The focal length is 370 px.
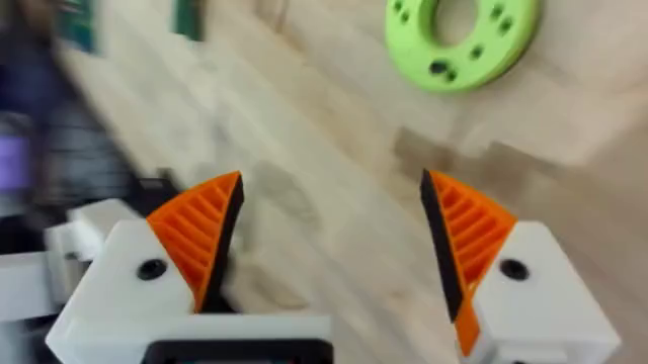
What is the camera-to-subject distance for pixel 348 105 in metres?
0.319

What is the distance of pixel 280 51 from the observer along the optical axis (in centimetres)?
35.7

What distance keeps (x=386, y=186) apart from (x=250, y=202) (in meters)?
0.196

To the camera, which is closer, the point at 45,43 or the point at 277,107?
the point at 277,107

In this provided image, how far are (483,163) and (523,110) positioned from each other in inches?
1.70

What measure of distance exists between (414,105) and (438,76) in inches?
1.60

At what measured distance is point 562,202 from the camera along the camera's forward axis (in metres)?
0.232

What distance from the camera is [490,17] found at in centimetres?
21.3

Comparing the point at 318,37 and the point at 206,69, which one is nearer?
the point at 318,37

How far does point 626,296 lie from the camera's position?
224 millimetres

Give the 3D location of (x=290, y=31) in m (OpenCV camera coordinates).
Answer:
(-0.035, -0.135, 0.344)

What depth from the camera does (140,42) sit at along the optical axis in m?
0.542

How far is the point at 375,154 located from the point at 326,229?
10.1 cm

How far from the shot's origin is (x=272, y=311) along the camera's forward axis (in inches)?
18.27

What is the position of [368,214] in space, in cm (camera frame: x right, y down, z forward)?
(3.6, 3.4, 33.4)

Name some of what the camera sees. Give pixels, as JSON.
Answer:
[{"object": "green ring", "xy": [461, 41]}]

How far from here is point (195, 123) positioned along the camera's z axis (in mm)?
486

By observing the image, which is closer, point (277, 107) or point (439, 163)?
point (439, 163)
